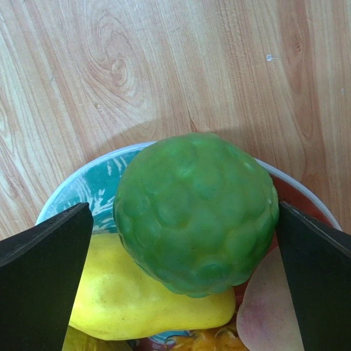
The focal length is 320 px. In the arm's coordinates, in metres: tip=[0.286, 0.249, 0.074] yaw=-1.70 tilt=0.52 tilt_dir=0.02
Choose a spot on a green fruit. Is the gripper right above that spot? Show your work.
Green fruit: pixel (196, 212)
Spot straight below the gripper: (181, 210)
Offset right in the picture ~ 0.008 m
Offset up in the picture ~ 0.014 m
Picture right, in the arm's axes = (cos(yaw), sin(yaw)) = (cos(-1.70), sin(-1.70)) = (-0.129, -0.992)
Picture up, in the arm's axes = (-sin(yaw), cos(yaw)) = (0.992, -0.129)
Move = offset right * picture right + offset up * picture up = 0.008 * (-0.129, -0.992) + 0.014 * (0.992, -0.129) = (0.013, -0.010) m
Target = tip + move = (0.286, 0.249) + (0.013, -0.010) = (0.299, 0.239) m
Distance to move = sqrt(0.013**2 + (-0.010)**2) = 0.016 m
Lined up (within 0.02 m)? 0.016 < 0.02, so yes
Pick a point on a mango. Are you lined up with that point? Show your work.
Mango: pixel (139, 303)
Spot straight below the gripper: (181, 210)
Offset right in the picture ~ -0.022 m
Offset up in the picture ~ -0.052 m
Picture right, in the arm's axes = (cos(yaw), sin(yaw)) = (cos(-1.70), sin(-1.70)) = (-0.129, -0.992)
Picture up, in the arm's axes = (-sin(yaw), cos(yaw)) = (0.992, -0.129)
Move = offset right * picture right + offset up * picture up = -0.022 * (-0.129, -0.992) + (-0.052) * (0.992, -0.129) = (-0.049, 0.029) m
Target = tip + move = (0.286, 0.249) + (-0.049, 0.029) = (0.237, 0.278) m
Distance to move = sqrt((-0.049)**2 + 0.029**2) = 0.057 m
Lined up (within 0.02 m)? 0.057 >= 0.02, so no
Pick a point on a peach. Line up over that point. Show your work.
Peach: pixel (267, 315)
Spot straight below the gripper: (181, 210)
Offset right in the picture ~ 0.039 m
Offset up in the picture ~ -0.033 m
Picture right, in the arm's axes = (cos(yaw), sin(yaw)) = (cos(-1.70), sin(-1.70)) = (-0.129, -0.992)
Picture up, in the arm's axes = (-sin(yaw), cos(yaw)) = (0.992, -0.129)
Move = offset right * picture right + offset up * picture up = 0.039 * (-0.129, -0.992) + (-0.033) * (0.992, -0.129) = (-0.038, -0.034) m
Target = tip + move = (0.286, 0.249) + (-0.038, -0.034) = (0.248, 0.215) m
Distance to move = sqrt((-0.038)**2 + (-0.034)**2) = 0.051 m
Already lined up (within 0.02 m)? 0.051 >= 0.02, so no
